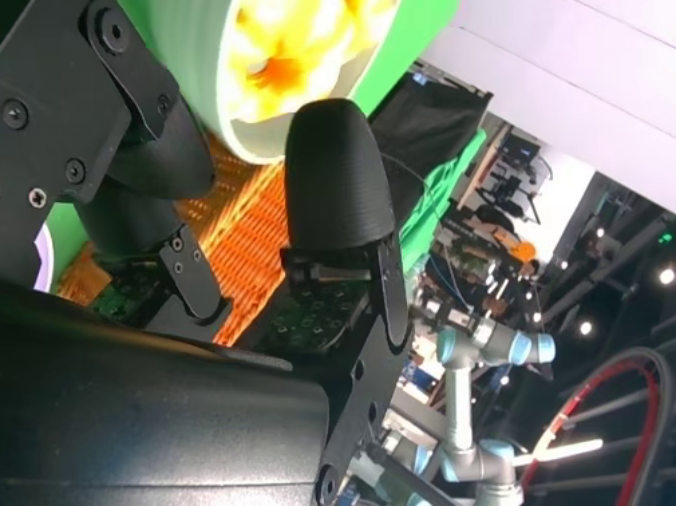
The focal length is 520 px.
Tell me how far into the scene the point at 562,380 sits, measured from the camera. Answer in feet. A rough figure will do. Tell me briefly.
Somewhere near 17 ft.
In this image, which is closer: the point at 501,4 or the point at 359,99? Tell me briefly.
The point at 359,99 is closer.
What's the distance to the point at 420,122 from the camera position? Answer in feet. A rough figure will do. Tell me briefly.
It's roughly 4 ft from the lens.
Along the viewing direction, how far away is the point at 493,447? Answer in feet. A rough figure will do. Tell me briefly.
It's 5 ft away.
